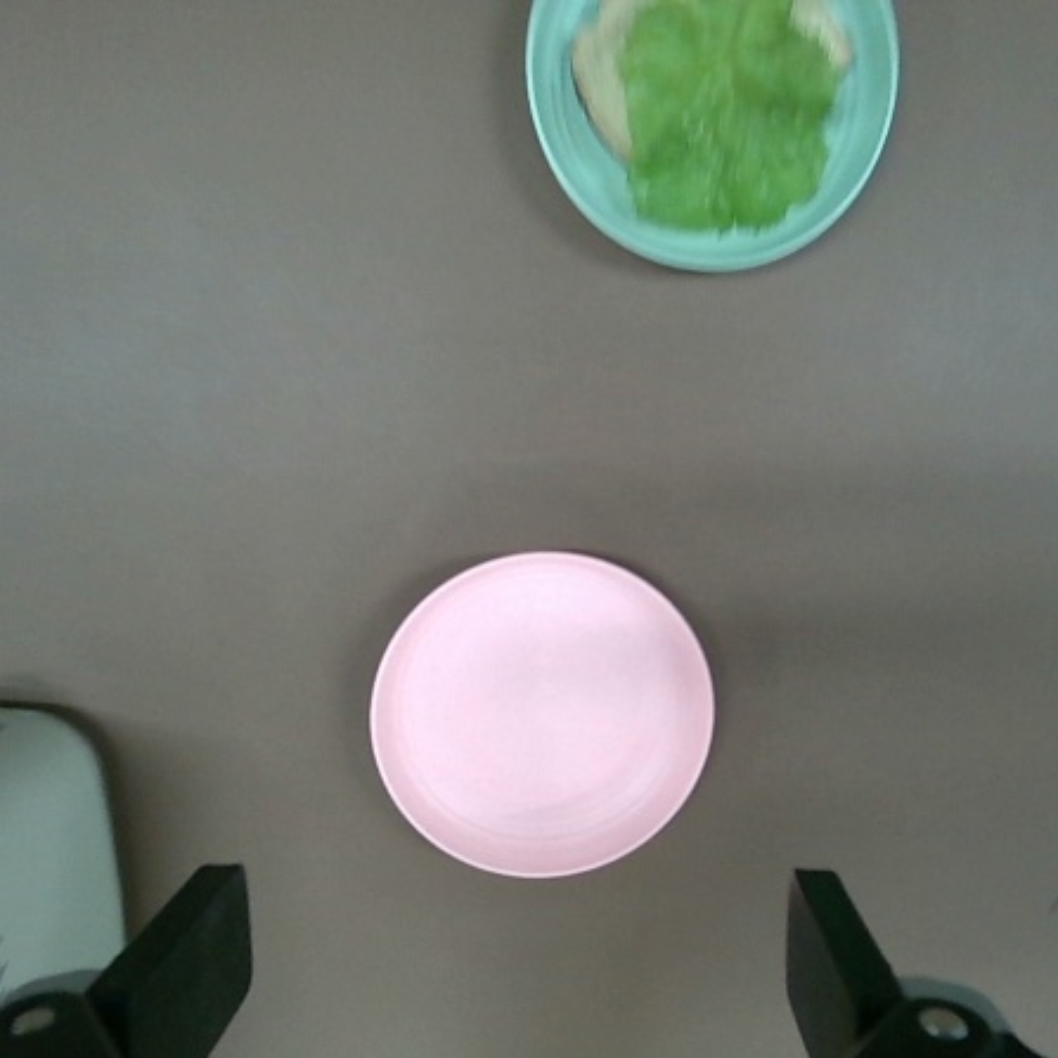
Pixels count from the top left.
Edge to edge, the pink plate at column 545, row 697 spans 0.20 m.
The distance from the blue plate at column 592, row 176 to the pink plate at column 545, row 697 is 0.30 m.
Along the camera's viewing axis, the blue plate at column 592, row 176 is 0.49 m out.
